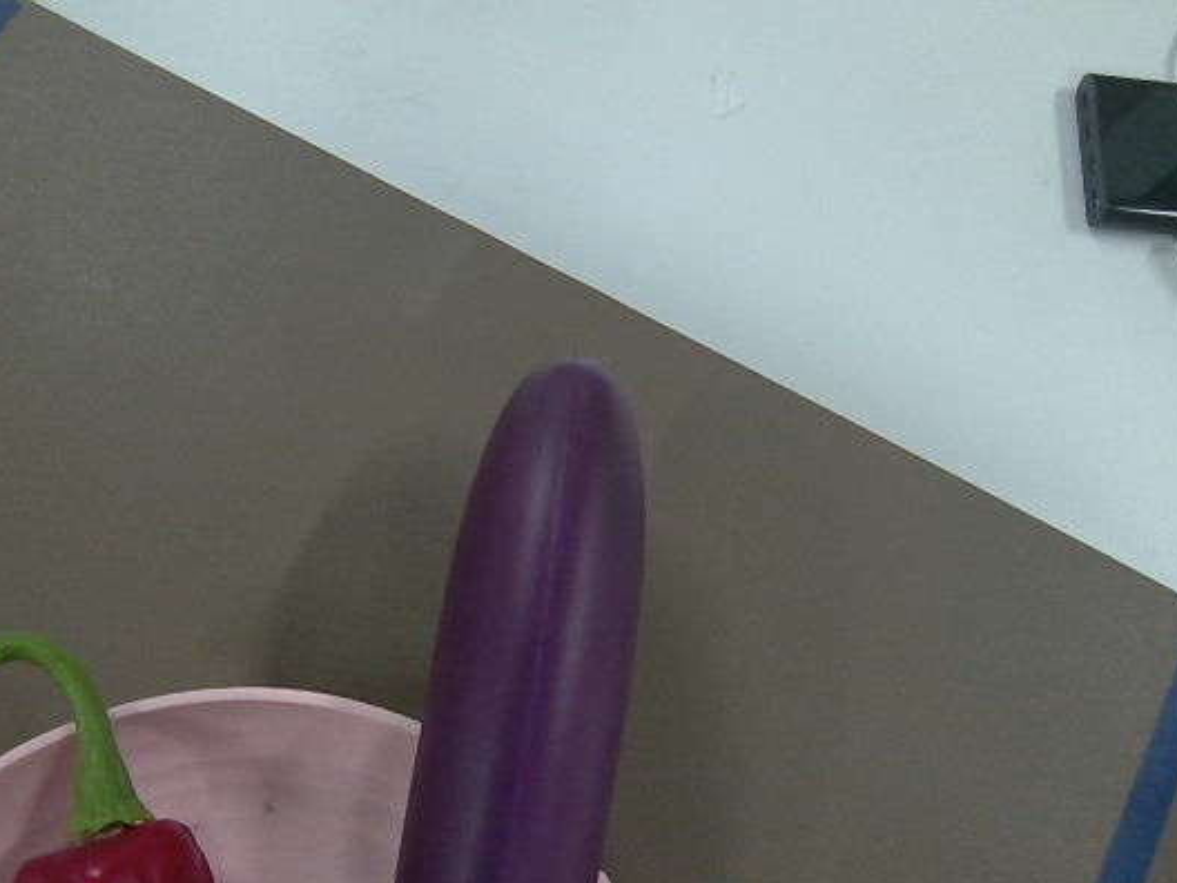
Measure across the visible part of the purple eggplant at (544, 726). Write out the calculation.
Real size ≈ 3.8 cm
Endpoints: (428, 707), (619, 739)
Size in pixels = √((619 - 428)² + (739 - 707)²) = 194 px
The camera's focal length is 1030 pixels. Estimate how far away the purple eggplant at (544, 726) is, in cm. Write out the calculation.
Depth = focal length × real size / size in pixels = 1030 × 3.8 / 194 = 20.2 cm
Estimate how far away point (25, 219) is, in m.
0.306
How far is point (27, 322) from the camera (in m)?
0.296
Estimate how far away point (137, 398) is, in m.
0.290
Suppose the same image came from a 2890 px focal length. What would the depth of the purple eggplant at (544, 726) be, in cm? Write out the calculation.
Depth = focal length × real size / size in pixels = 2890 × 3.8 / 194 = 56.6 cm
